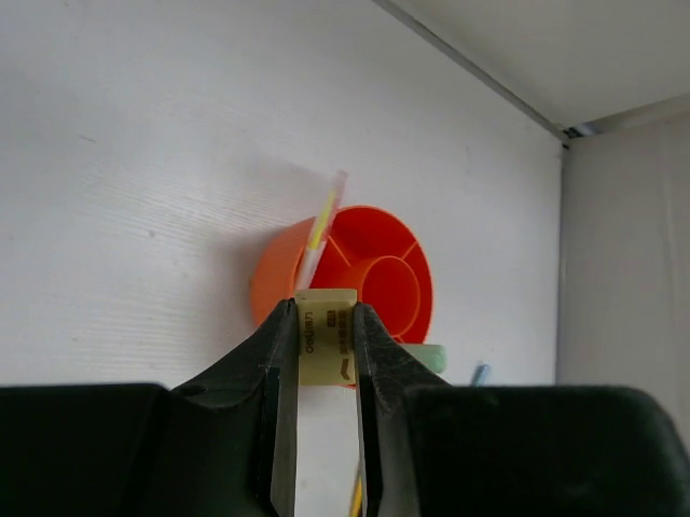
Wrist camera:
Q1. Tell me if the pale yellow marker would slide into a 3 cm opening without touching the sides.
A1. yes

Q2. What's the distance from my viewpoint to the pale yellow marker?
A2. about 14.0 cm

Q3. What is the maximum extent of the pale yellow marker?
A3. about 3.2 cm

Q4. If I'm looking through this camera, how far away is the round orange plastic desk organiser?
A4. about 33.3 cm

